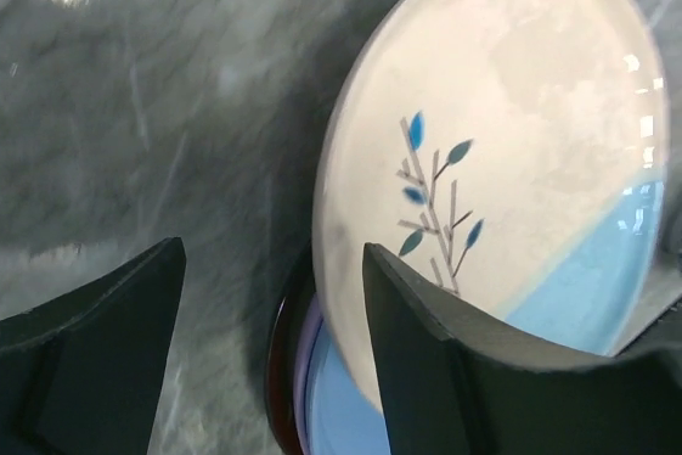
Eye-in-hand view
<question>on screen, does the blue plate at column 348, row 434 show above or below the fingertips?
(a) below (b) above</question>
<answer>a</answer>
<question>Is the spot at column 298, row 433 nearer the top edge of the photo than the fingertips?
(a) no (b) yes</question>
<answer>a</answer>
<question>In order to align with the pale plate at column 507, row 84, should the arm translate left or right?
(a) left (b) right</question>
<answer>b</answer>
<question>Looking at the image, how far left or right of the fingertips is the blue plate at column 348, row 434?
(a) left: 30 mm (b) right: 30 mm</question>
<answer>b</answer>
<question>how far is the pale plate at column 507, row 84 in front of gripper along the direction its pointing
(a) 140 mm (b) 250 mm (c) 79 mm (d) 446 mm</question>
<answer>c</answer>
